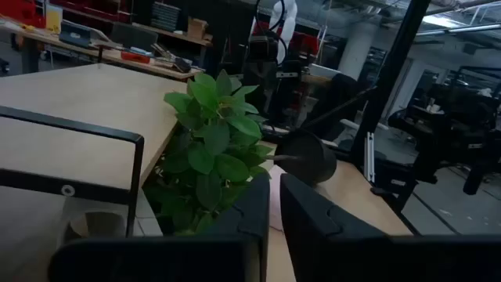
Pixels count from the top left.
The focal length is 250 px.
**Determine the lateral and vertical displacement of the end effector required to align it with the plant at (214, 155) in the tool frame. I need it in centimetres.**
5.0 to the left and 4.9 down

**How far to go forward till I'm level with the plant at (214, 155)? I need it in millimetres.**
153

